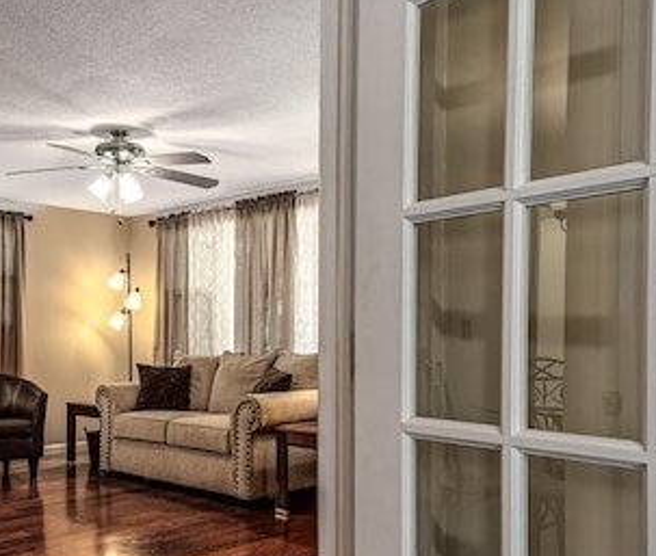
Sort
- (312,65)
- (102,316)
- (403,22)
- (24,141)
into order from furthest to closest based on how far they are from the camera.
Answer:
(102,316) > (24,141) > (312,65) > (403,22)

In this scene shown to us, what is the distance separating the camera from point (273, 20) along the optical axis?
3.22 meters

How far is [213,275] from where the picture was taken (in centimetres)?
681

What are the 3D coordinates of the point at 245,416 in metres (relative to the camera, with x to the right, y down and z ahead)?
(-0.52, 0.88, 4.50)

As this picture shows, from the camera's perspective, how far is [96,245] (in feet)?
23.7

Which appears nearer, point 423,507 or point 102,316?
point 423,507

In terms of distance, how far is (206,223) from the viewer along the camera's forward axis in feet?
22.6

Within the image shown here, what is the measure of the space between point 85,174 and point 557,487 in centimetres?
530

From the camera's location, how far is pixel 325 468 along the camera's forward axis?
50.7 inches

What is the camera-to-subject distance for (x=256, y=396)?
4.53 meters

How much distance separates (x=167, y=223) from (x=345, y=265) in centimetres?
611

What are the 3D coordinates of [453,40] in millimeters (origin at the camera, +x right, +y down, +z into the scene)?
(188, -354, 1183)

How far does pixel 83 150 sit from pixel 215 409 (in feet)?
6.76

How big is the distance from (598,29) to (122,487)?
15.9ft

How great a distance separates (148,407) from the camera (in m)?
5.58

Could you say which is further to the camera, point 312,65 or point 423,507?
point 312,65

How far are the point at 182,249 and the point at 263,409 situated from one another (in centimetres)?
294

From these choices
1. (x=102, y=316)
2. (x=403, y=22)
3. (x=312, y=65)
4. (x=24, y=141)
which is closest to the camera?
(x=403, y=22)

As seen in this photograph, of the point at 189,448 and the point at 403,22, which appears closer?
the point at 403,22

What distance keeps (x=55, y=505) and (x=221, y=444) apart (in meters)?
1.14

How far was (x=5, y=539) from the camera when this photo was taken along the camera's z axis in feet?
11.9

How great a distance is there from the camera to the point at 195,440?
481 cm

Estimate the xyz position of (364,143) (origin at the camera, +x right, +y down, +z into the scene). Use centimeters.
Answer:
(6, -22, 126)
